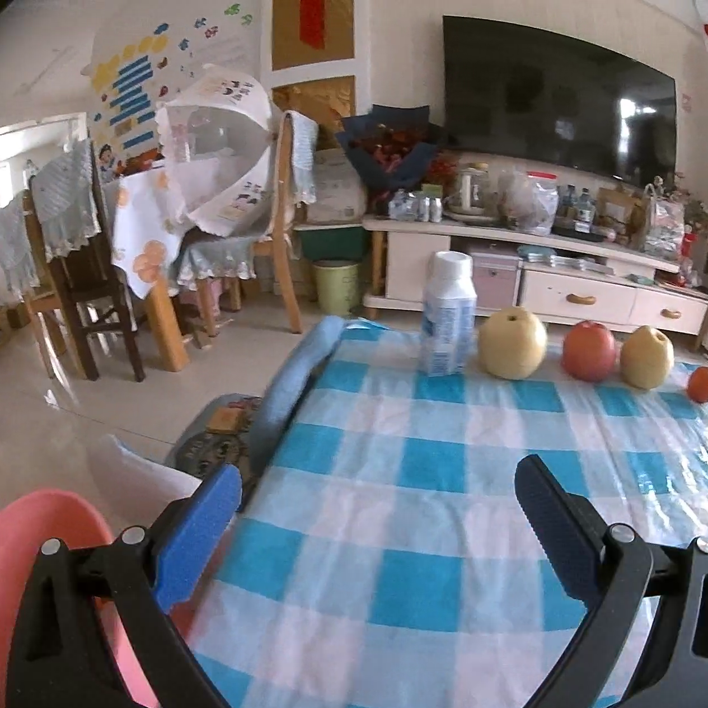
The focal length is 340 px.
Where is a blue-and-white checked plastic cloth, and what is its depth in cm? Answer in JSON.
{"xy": [409, 504], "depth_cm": 24.5}
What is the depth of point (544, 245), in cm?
120.6
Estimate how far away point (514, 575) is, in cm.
18.8
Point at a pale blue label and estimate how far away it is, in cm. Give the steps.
Position in the image: (447, 314)
Edge pixels: (421, 335), (472, 338)
Size in the image = sqrt((472 - 421)**2 + (338 - 335)**2) = 51 px
True size ~ 5.6 cm
Distance = focal length * true size / size in the image = 340 * 5.6 / 51 = 37.3 cm
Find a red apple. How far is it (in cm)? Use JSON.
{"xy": [589, 351], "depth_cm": 35.1}
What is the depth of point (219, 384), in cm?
114.3
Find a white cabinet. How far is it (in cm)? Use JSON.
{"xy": [538, 270], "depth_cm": 123.3}
